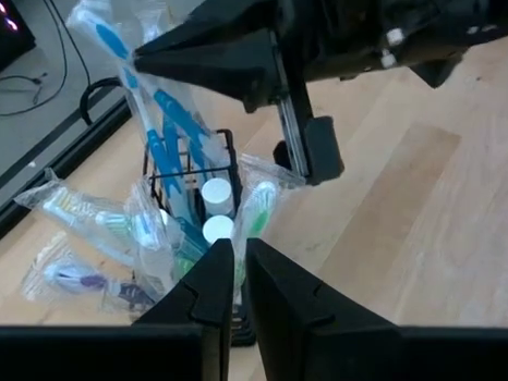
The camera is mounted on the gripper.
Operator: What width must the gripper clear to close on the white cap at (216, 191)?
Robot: Approximately 20mm
